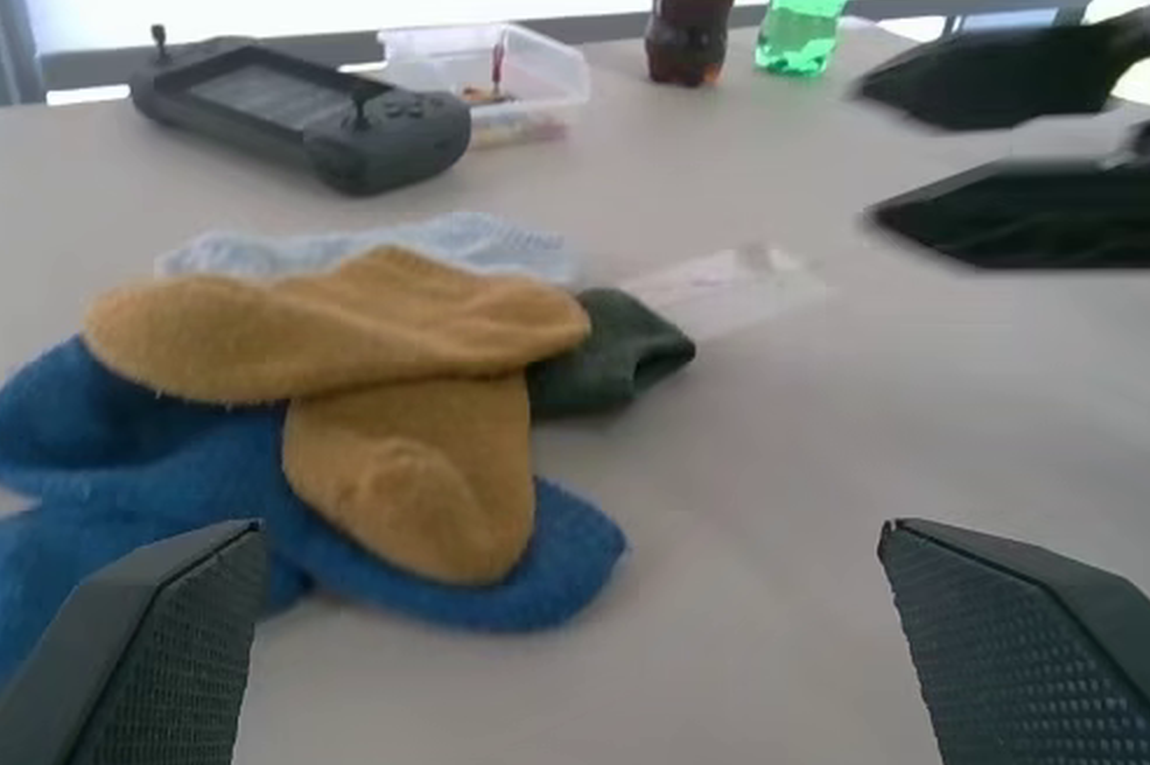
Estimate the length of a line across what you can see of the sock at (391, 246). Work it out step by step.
Physical size ~ 16.0 cm
Opposite edges: (188, 243), (565, 249)
Size in pixels = sqrt((565 - 188)**2 + (249 - 243)**2) = 377 px
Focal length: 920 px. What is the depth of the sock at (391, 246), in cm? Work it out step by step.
Depth = focal length * physical size / size in pixels = 920 * 16.0 / 377 = 39.0 cm
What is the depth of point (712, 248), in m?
0.447
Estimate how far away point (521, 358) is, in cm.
30.6
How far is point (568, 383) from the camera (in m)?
0.314
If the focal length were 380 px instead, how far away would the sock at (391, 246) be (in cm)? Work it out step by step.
Depth = focal length * physical size / size in pixels = 380 * 16.0 / 377 = 16.1 cm
